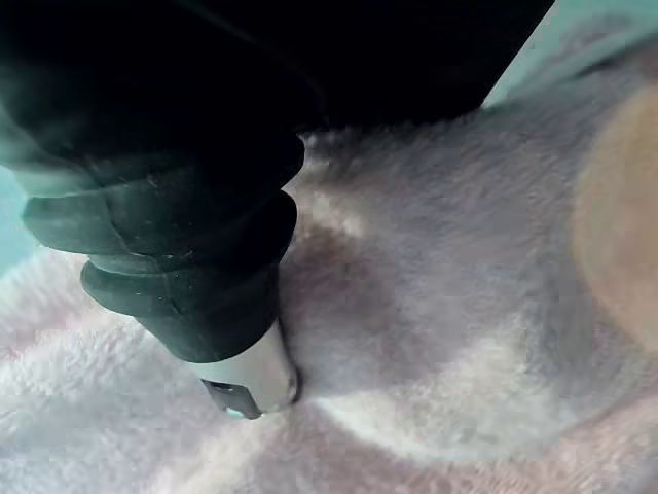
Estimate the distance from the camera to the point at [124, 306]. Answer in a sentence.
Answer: The point at [124, 306] sits about 6.0 cm away.
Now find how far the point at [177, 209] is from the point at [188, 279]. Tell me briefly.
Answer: Best guess: 1.3 cm.
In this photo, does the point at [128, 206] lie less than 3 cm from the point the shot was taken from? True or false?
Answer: false
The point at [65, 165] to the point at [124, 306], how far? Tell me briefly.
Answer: Close to 2.7 cm.
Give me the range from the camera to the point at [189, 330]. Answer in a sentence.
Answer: The point at [189, 330] sits about 6.4 cm away.
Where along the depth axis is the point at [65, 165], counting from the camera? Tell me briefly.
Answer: Maybe 4.7 cm.
